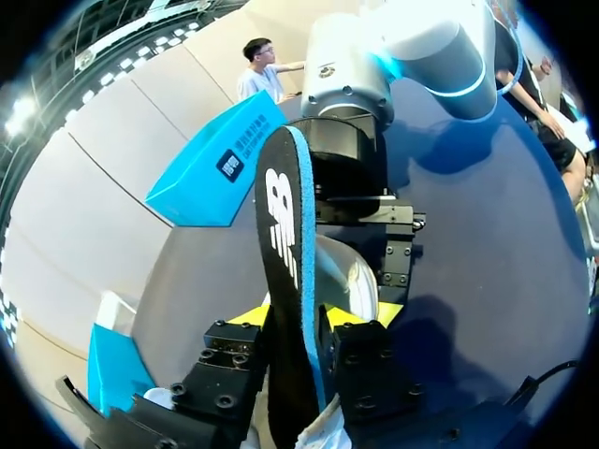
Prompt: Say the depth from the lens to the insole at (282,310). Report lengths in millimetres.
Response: Around 100 mm

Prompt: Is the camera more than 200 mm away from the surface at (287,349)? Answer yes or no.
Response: No

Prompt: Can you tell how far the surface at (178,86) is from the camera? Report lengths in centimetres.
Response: Around 136.6 cm

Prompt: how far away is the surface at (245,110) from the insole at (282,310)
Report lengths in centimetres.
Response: Around 45.0 cm

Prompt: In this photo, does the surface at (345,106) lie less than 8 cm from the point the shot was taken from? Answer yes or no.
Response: No

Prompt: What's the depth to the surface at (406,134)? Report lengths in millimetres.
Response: Around 288 mm

